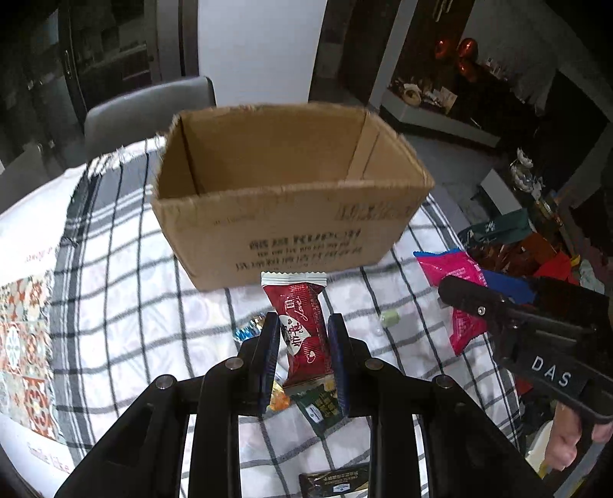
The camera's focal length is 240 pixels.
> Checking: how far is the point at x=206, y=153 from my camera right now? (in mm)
About 247 millimeters.
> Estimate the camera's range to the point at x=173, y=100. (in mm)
Estimated at 390 millimeters.
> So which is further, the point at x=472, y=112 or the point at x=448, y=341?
The point at x=472, y=112 is deeper.
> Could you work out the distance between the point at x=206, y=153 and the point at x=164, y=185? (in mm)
118 millimeters or so.
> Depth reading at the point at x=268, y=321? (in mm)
109 millimeters, roughly.
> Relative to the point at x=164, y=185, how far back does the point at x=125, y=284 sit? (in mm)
It's 92 millimeters deeper.
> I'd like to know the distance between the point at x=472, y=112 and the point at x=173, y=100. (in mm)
3113 millimeters or so.
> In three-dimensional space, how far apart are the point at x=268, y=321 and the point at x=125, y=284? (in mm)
I get 258 millimeters.
